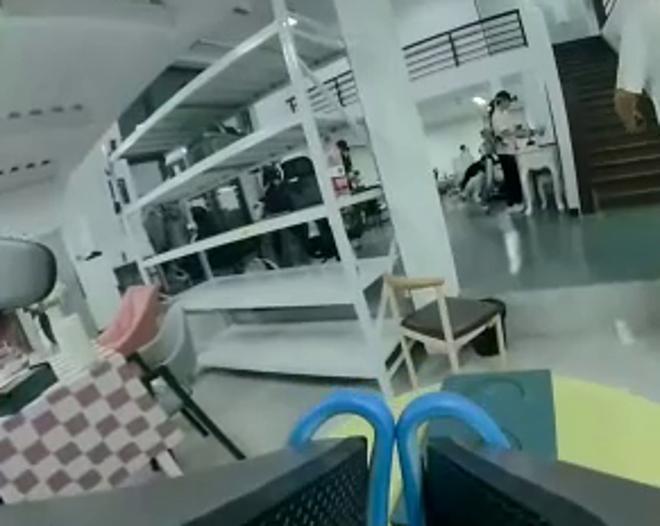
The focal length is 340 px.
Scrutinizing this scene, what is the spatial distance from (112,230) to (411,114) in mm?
5011

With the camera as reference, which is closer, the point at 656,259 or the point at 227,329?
the point at 656,259

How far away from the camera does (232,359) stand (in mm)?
2431

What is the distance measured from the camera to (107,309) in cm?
464.9

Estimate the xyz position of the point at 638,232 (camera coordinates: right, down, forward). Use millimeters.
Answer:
(2141, -230, 1789)

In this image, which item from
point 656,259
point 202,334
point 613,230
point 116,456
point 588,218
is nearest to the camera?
point 116,456

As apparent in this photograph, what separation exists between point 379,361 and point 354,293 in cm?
36.5

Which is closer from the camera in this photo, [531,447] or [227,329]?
[531,447]

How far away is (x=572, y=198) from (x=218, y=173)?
3046mm

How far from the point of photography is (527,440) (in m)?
0.283

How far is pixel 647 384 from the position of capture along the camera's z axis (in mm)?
1003

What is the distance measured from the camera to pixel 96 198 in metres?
4.811

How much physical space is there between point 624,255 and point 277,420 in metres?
2.258

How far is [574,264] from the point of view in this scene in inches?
67.23

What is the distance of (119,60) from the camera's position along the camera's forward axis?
100.31 inches

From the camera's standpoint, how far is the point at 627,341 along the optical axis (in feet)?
4.185

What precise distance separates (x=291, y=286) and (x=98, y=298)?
3.990 meters

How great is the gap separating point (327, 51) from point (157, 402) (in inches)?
75.31

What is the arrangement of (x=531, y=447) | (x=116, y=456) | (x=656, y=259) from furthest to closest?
(x=656, y=259) > (x=116, y=456) > (x=531, y=447)

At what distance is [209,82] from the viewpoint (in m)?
1.680

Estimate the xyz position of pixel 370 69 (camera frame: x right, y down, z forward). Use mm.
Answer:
(179, -1005, 1630)

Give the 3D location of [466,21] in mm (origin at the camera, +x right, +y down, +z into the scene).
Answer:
(2407, -4703, 5413)

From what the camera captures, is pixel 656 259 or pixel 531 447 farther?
pixel 656 259
